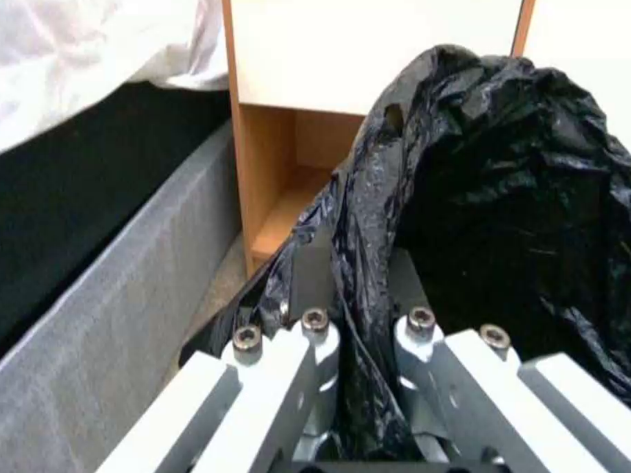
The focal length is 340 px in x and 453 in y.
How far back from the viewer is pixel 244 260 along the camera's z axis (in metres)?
0.713

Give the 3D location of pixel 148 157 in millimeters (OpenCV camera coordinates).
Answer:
(-246, -87, 496)

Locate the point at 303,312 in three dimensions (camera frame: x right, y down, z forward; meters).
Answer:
(-0.004, 0.017, 0.103)

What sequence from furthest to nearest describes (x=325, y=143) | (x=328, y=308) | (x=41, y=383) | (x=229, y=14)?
(x=325, y=143), (x=229, y=14), (x=41, y=383), (x=328, y=308)

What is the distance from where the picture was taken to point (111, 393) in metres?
0.398

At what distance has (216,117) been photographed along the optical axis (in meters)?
0.690

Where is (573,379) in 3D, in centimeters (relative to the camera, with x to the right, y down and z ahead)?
(6.0, 2.5, 7.7)

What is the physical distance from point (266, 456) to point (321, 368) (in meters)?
0.029

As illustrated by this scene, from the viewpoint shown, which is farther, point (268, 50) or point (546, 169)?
point (268, 50)

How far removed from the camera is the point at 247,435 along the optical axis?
0.224ft

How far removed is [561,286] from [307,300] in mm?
166

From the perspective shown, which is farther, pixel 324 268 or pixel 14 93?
pixel 14 93

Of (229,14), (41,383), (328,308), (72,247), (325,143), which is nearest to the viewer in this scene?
(328,308)

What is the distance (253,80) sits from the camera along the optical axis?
494 mm

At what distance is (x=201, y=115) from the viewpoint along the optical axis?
0.631 metres

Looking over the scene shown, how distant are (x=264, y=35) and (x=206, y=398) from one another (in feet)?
1.466

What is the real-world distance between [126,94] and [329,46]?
267 mm

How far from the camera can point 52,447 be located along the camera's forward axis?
0.326 m

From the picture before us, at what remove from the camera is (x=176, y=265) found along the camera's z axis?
1.715 feet

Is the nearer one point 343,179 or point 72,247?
point 343,179

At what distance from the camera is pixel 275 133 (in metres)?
0.700

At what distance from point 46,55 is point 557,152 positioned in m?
0.336

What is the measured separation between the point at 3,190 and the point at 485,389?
0.394m
